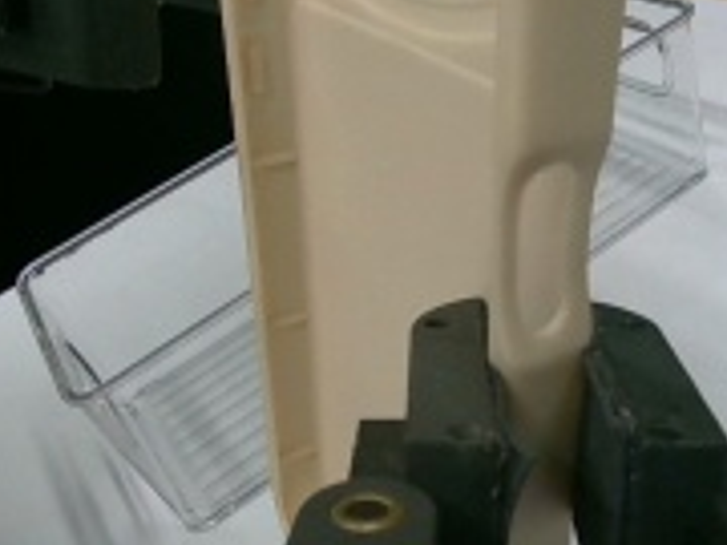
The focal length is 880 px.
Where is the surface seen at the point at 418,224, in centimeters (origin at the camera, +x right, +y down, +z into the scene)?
(0.7, -0.5, 10.2)

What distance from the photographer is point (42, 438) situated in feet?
1.256

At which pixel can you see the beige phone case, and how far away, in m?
(405, 183), 0.102 m

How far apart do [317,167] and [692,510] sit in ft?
0.256

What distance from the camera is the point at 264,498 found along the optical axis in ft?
1.010

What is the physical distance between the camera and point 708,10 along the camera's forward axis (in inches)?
18.06

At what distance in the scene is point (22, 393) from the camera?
41.4cm

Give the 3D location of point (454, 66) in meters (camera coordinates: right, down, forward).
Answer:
(0.009, -0.021, 0.089)

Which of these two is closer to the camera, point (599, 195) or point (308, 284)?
point (308, 284)

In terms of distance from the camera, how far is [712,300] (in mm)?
299

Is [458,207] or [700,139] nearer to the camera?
[458,207]

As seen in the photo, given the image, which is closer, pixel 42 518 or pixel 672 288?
pixel 672 288

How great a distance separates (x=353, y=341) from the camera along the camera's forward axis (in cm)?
13.9

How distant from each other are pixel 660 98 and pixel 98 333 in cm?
25.9

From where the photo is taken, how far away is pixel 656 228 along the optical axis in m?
0.341

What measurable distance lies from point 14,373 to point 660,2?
0.331 metres

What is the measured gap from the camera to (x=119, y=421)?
0.283 m

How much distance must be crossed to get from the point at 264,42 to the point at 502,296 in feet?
0.212
